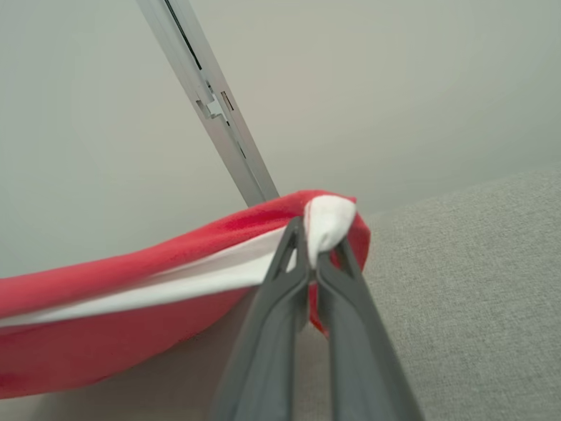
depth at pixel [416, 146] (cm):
59.3
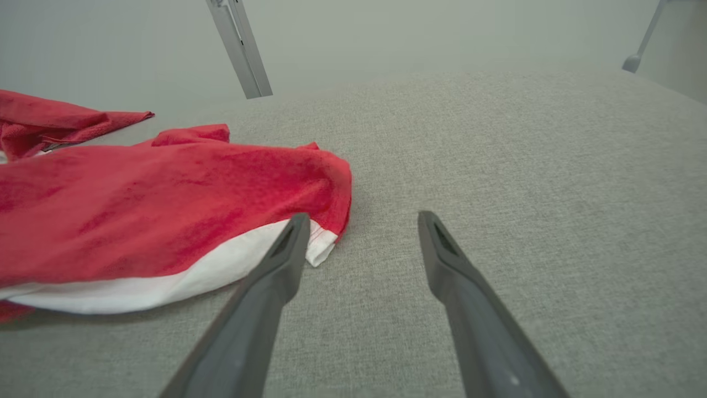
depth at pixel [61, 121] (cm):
35.9
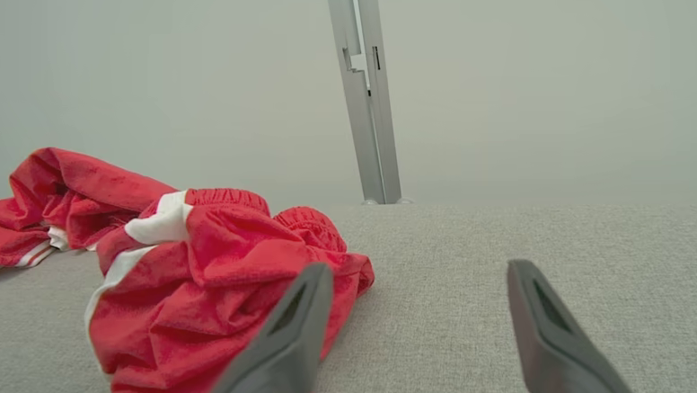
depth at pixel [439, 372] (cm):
24.4
